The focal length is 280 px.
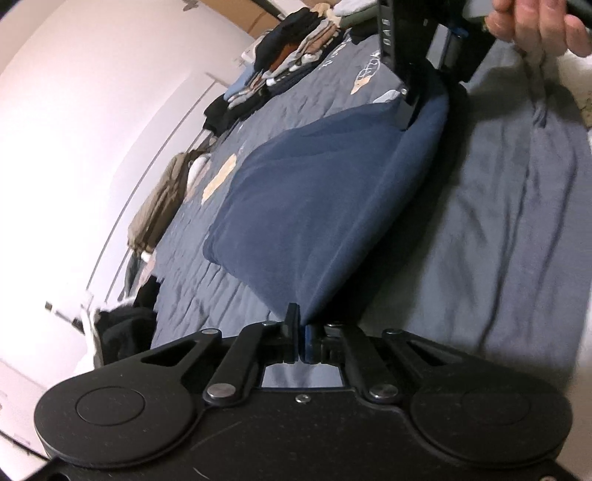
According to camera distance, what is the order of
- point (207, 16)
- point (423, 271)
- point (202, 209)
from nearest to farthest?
point (423, 271) → point (202, 209) → point (207, 16)

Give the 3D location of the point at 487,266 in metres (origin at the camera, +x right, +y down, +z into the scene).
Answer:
(0.099, 0.013, 0.125)

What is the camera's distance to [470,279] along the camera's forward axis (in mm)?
129

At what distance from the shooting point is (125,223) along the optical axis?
1509mm

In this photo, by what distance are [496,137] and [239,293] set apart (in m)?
0.31

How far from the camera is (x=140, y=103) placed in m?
1.46

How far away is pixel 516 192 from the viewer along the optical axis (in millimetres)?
127

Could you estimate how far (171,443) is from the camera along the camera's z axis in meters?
0.04

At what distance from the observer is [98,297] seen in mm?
1480

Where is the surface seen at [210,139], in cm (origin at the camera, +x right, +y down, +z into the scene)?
(-61.7, -68.9, 168.0)

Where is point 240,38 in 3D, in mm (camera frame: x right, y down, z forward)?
(-498, -1610, 1701)

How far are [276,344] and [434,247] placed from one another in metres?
0.11

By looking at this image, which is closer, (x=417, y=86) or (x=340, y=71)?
(x=417, y=86)

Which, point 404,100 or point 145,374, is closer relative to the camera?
point 145,374

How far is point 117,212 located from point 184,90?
948 mm

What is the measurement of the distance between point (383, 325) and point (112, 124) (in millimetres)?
1993

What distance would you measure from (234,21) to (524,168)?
2.28 m

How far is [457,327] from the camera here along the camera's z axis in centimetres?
12.2

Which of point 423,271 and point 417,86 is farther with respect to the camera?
point 417,86

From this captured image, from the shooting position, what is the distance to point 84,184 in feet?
4.45

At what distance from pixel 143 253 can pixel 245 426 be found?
156.9 centimetres

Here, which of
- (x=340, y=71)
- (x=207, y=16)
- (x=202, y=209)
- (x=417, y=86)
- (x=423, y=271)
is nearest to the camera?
(x=423, y=271)

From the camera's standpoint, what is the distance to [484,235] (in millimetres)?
134
